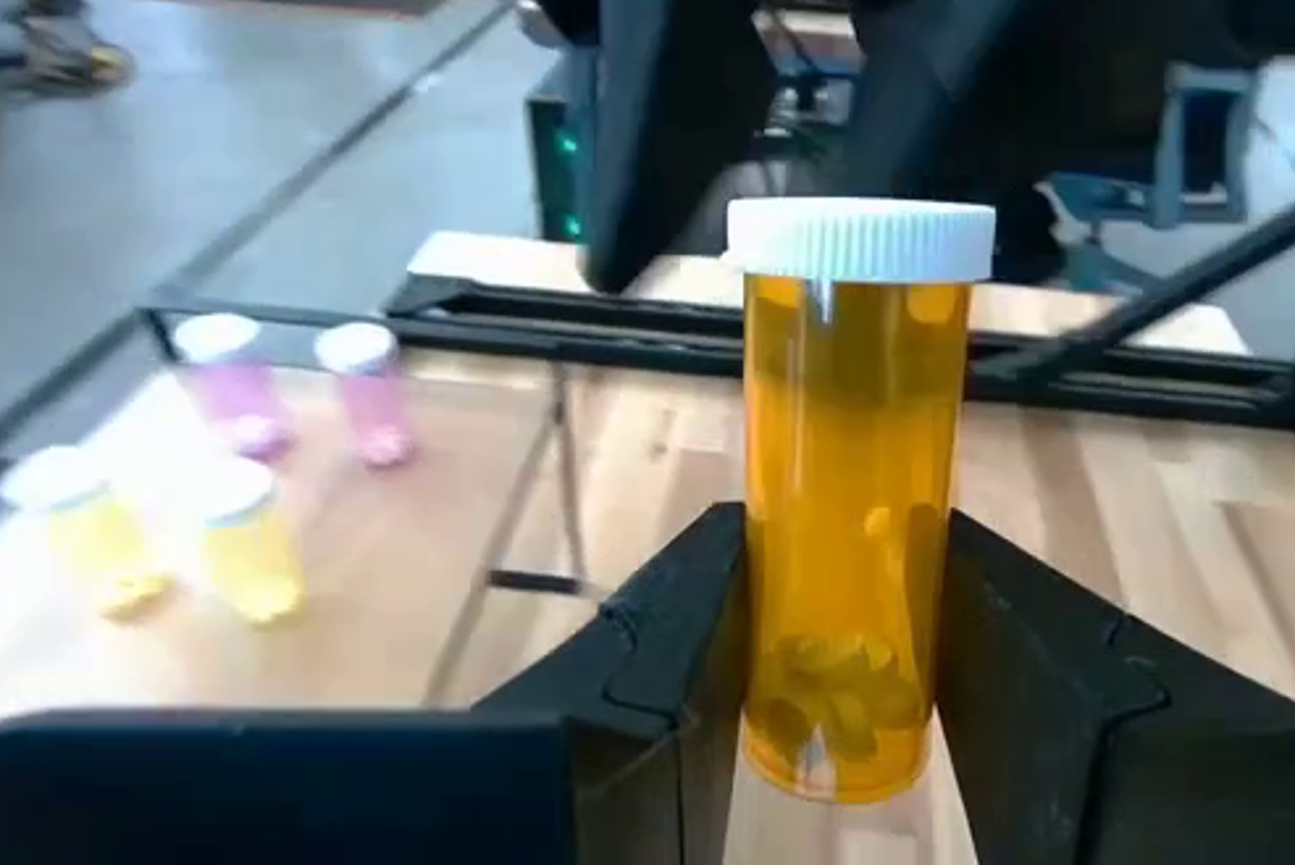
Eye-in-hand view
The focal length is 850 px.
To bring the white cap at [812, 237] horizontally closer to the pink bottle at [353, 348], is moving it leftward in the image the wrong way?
No
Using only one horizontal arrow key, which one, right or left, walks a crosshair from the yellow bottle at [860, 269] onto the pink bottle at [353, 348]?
Left
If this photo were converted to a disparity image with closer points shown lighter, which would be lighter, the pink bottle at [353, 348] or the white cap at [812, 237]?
The white cap
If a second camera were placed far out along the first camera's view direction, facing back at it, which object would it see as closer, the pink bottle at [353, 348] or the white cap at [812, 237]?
The pink bottle
